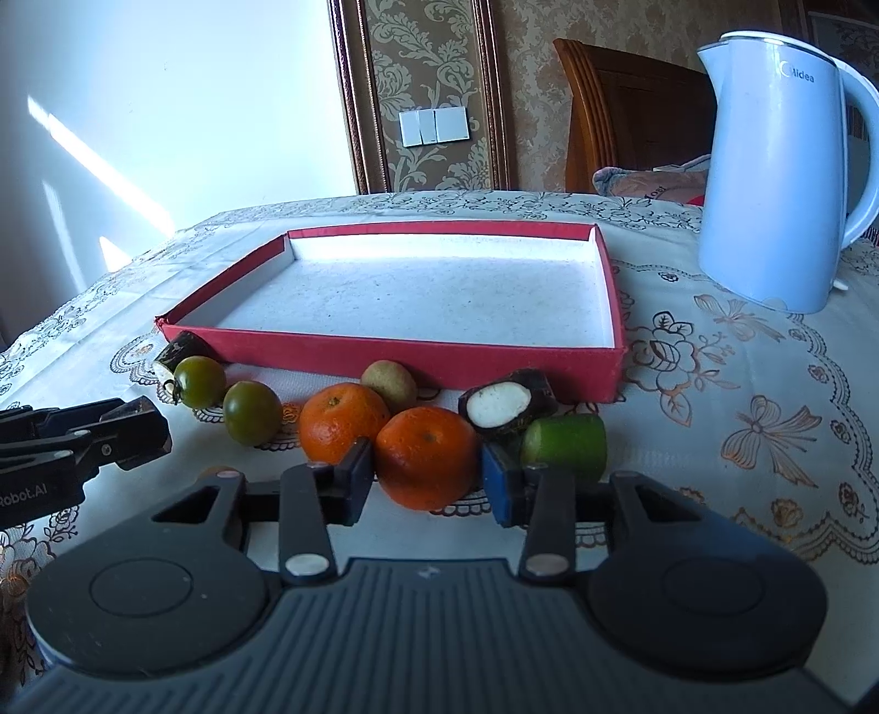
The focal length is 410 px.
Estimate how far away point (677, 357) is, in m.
0.214
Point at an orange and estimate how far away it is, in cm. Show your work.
Position in the image: (426, 450)
Edges: (426, 406), (426, 510)
Span in pixels = 510 - 406 = 104 px
True span ≈ 4.0 cm
Depth = focal length × true span / span in pixels = 410 × 4.0 / 104 = 15.8 cm
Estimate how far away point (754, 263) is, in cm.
25.0
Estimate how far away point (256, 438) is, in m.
0.190
